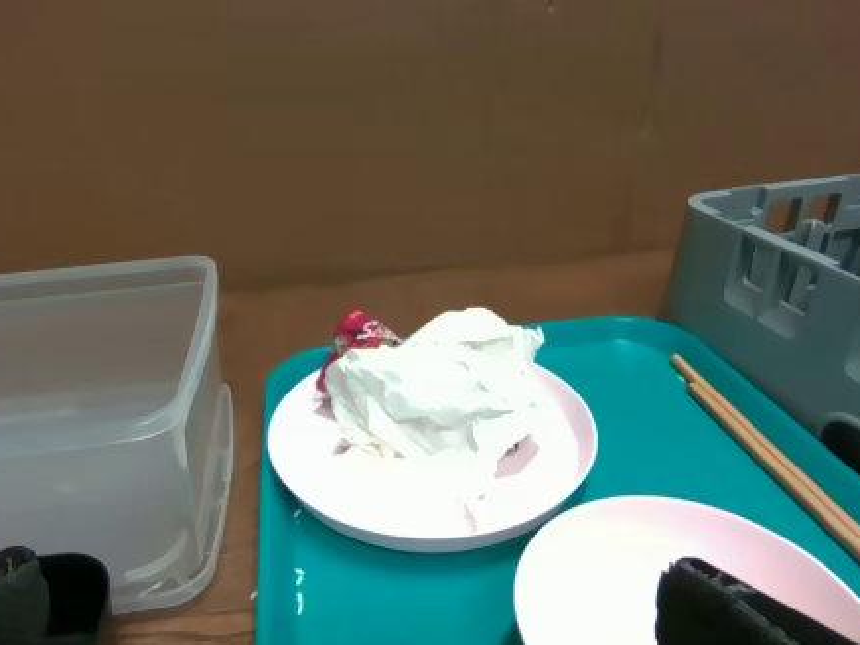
The teal tray located at column 306, row 616: how far in front of the fingers, along the direction the hand points? Use cm. Round it.

13 centimeters

how far left-right is the teal tray located at column 306, row 616 relative to the hand
Use cm. Round it.

left by 2 centimeters

